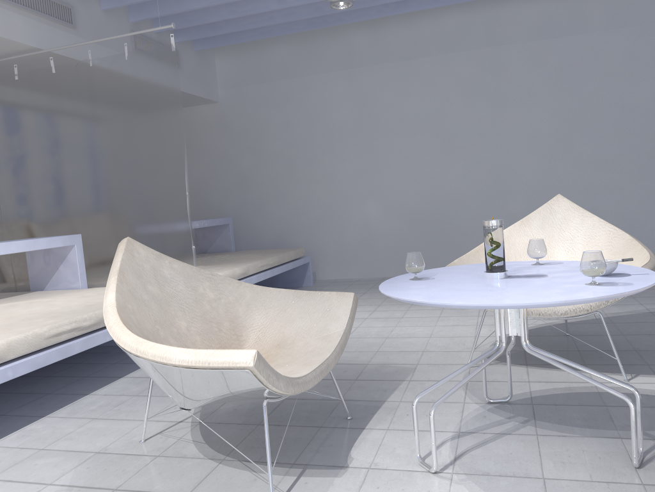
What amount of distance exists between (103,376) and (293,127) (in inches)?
143

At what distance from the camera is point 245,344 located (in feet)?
7.04

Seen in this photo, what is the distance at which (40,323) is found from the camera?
2.50 m

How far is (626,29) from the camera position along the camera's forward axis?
5006mm

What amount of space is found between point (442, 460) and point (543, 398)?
654 mm

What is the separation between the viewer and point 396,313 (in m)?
3.99

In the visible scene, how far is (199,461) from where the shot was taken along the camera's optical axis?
1890 millimetres

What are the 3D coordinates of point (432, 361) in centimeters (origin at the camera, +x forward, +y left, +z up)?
(278, -52, -57)

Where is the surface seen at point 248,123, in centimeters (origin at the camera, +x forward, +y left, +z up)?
(613, 85, 132)

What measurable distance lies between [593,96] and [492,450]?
14.2ft

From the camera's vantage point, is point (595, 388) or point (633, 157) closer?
point (595, 388)

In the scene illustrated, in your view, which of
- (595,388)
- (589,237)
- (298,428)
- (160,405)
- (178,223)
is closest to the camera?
(298,428)

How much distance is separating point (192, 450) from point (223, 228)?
398 cm

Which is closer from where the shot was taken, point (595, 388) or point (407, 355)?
point (595, 388)

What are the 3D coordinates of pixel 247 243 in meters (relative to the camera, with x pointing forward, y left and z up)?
(6.27, 0.88, 0.03)

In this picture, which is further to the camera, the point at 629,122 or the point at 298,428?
the point at 629,122

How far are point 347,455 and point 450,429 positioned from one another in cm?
39

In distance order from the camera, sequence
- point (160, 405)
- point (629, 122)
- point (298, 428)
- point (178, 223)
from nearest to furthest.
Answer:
point (298, 428)
point (160, 405)
point (178, 223)
point (629, 122)

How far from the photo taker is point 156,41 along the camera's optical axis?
506cm

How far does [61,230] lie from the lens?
385cm

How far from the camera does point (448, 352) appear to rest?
291cm

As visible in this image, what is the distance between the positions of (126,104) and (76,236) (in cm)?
92

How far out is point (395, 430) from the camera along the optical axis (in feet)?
6.57
